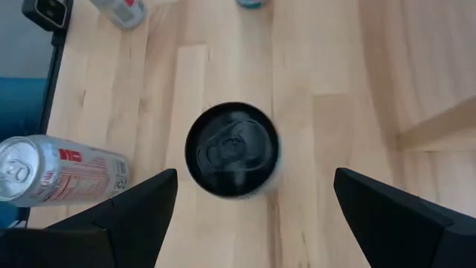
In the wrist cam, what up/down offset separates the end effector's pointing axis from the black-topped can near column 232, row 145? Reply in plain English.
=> Looking through the wrist camera, the vertical separation between the gripper's forward line and the black-topped can near column 232, row 145 is 0.4cm up.
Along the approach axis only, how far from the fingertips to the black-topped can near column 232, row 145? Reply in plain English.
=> To be level with the black-topped can near column 232, row 145, the gripper must still advance 2.7cm.
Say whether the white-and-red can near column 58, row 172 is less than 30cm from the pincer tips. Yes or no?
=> yes
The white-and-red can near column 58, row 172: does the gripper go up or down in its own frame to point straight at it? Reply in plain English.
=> In the gripper frame, the vertical direction toward the white-and-red can near column 58, row 172 is down.
